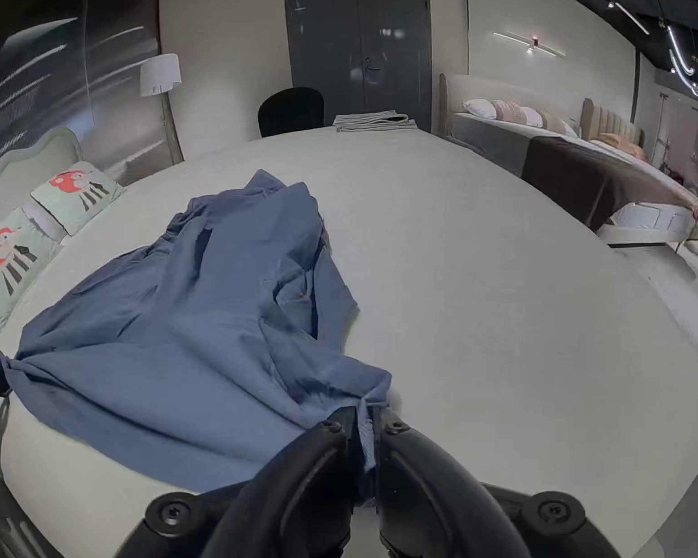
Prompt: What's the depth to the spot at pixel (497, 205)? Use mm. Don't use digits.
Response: Three hundred fifteen millimetres

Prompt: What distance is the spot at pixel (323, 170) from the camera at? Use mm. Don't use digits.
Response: Four hundred seventy millimetres

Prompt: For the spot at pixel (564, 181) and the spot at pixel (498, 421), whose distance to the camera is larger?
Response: The spot at pixel (564, 181)

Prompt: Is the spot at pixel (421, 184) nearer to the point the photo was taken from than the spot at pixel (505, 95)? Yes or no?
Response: Yes

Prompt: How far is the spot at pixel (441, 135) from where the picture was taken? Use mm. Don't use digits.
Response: Two thousand four hundred fifty-five millimetres

